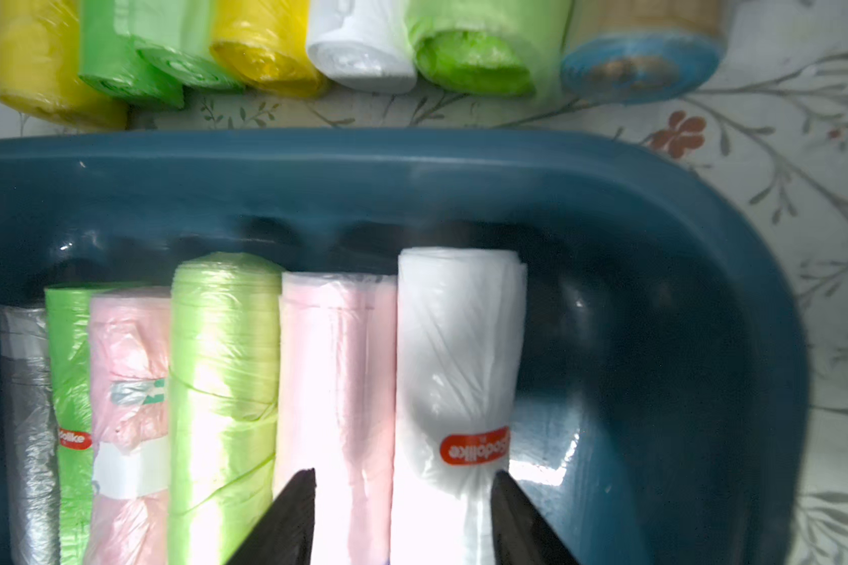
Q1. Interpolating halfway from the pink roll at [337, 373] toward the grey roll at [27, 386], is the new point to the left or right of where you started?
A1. left

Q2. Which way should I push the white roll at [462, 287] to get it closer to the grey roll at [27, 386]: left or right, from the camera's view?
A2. left

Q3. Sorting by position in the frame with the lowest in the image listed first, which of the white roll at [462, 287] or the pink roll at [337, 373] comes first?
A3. the pink roll

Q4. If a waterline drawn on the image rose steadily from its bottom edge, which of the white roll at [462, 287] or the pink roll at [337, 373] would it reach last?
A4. the white roll

